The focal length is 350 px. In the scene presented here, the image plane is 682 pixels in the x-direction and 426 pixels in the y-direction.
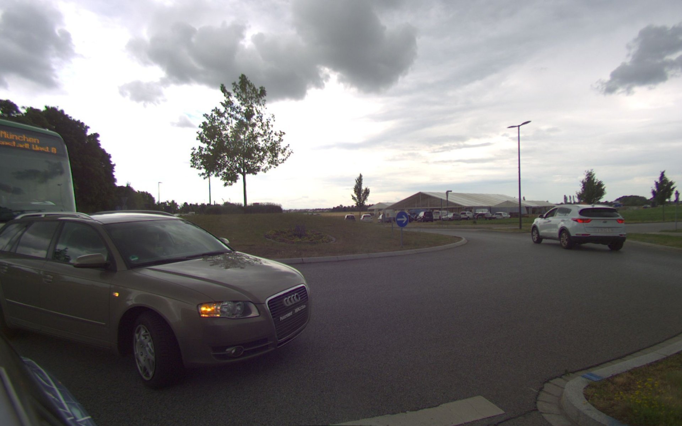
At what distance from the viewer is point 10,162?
20.4 feet

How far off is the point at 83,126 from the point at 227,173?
119 ft

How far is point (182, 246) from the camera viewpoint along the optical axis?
4.35m

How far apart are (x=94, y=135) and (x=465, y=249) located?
5623cm

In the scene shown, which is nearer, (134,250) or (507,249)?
(134,250)

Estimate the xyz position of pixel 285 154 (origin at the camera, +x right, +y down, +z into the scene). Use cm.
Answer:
(-276, -302, 1930)

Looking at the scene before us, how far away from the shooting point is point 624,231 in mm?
11666

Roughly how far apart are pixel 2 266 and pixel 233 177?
1555 cm

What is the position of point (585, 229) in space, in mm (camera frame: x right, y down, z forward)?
(8487, 585, 12050)

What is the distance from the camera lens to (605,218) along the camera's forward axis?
38.6ft

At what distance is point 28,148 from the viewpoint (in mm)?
6679

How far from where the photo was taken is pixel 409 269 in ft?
27.9

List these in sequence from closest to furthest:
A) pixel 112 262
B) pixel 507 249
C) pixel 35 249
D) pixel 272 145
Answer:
pixel 35 249 < pixel 112 262 < pixel 507 249 < pixel 272 145

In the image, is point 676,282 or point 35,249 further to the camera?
point 676,282

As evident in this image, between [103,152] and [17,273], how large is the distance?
187 ft

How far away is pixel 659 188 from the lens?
44.2 metres

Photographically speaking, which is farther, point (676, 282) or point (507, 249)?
point (507, 249)

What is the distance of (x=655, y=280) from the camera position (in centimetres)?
700

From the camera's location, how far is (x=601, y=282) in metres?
6.83

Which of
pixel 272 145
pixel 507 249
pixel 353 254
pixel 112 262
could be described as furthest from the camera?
pixel 272 145

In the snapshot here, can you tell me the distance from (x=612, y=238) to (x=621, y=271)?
463 centimetres

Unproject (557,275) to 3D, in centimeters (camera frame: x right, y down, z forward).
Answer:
(474, 132, 758)

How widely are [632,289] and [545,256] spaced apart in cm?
446
